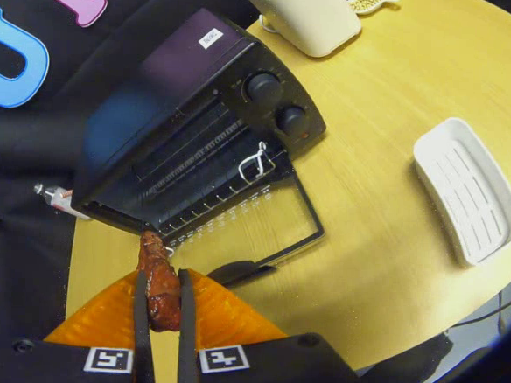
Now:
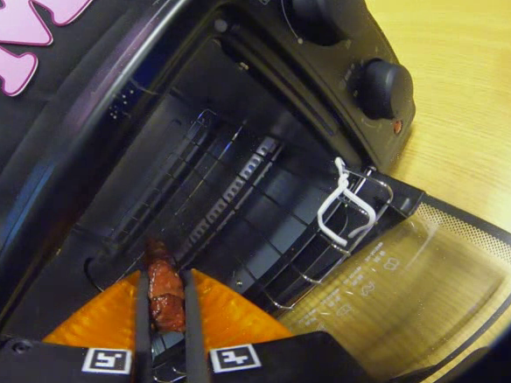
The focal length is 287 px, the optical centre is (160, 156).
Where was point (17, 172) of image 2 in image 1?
[80, 85]
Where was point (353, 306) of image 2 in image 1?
[255, 209]
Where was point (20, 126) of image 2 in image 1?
[87, 48]
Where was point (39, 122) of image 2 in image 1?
[104, 50]
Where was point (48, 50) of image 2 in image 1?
out of view
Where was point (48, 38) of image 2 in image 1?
out of view
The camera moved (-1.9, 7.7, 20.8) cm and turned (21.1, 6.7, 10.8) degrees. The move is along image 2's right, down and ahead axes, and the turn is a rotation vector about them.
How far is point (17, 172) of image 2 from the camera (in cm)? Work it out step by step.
Match in image 1: (80, 85)
Lens distortion: too large to triangulate
Depth by eye: about 63.7 cm
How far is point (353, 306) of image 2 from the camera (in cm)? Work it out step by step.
Match in image 1: (255, 209)
Lens distortion: too large to triangulate
Depth by eye: about 14.1 cm
